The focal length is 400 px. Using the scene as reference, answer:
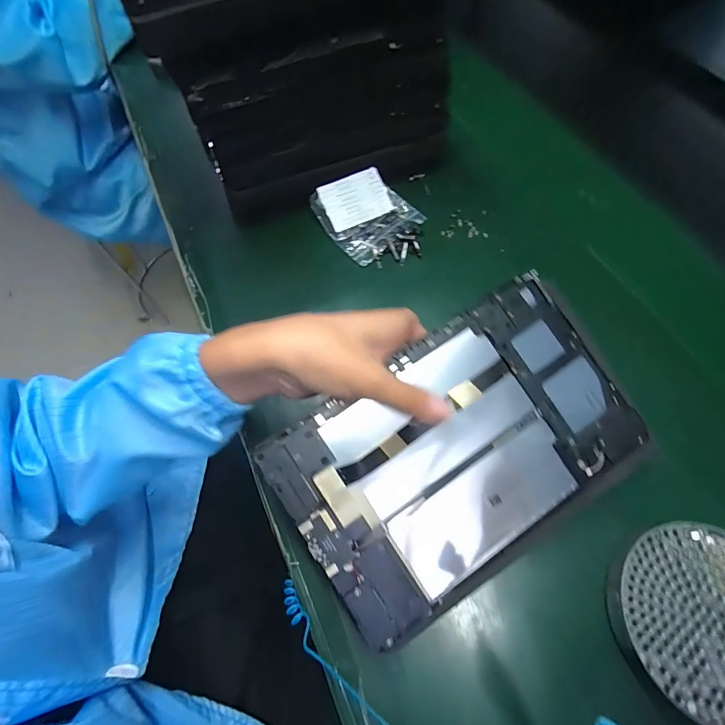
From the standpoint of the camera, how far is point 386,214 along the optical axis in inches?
17.10

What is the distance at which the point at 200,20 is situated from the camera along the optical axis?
0.893 ft

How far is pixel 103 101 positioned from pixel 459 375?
0.901m

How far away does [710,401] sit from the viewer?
0.352m

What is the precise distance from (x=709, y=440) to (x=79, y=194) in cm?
109.1

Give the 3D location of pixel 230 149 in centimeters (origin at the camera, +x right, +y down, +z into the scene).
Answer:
(-12.7, -20.5, 38.1)

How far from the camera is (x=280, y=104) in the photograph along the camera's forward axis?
354 millimetres

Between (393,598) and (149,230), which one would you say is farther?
(149,230)

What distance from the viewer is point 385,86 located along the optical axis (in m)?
0.377

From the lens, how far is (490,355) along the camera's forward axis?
28.7 cm

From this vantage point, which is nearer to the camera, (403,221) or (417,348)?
(417,348)

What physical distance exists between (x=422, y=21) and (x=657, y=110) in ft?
2.017

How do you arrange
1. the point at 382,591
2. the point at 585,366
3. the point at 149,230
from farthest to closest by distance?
the point at 149,230, the point at 585,366, the point at 382,591

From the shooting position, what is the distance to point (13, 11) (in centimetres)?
55.7

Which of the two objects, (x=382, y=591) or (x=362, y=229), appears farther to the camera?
(x=362, y=229)

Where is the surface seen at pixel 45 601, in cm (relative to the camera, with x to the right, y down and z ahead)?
(-18.5, 13.9, 23.1)

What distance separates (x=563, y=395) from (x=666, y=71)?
0.766 meters

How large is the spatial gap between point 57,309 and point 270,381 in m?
1.608

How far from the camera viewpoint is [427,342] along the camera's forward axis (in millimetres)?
281

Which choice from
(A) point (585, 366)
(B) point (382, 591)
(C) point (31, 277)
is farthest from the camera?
(C) point (31, 277)

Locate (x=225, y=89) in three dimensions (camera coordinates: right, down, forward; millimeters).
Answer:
(-113, -224, 326)

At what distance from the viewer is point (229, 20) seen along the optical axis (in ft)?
0.911

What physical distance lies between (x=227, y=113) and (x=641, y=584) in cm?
48.6
